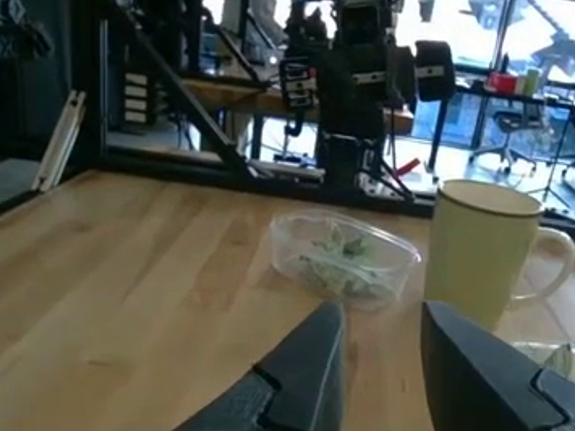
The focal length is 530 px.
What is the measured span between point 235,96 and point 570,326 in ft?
4.83

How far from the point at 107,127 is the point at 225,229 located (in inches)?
11.62

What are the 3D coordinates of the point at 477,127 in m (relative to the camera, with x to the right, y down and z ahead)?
(1.510, -0.701, 4.095)

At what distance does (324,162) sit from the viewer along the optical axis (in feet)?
2.52

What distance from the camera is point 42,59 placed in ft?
3.31

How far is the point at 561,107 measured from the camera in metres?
3.96

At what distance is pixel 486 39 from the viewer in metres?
4.05

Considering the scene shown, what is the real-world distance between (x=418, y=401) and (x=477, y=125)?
4082mm

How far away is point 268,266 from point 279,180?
23.6 centimetres

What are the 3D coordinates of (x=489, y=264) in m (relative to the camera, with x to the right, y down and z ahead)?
(0.173, 0.042, 0.434)

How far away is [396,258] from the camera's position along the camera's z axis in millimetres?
525

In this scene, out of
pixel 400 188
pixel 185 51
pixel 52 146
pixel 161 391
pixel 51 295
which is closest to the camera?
pixel 161 391

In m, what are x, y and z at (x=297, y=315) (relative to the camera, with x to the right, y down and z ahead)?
(0.010, 0.087, 0.458)

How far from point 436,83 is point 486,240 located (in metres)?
0.21

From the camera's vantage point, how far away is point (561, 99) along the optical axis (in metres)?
3.97

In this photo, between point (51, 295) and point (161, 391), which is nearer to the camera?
point (161, 391)

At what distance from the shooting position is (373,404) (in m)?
0.35

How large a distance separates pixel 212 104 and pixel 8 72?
910 mm

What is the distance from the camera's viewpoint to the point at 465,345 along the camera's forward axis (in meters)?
0.08

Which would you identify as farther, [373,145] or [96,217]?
[373,145]

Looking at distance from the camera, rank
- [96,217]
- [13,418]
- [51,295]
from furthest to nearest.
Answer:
[96,217] > [51,295] > [13,418]

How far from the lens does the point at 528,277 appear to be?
0.59 m

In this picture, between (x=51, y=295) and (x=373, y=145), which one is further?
(x=373, y=145)
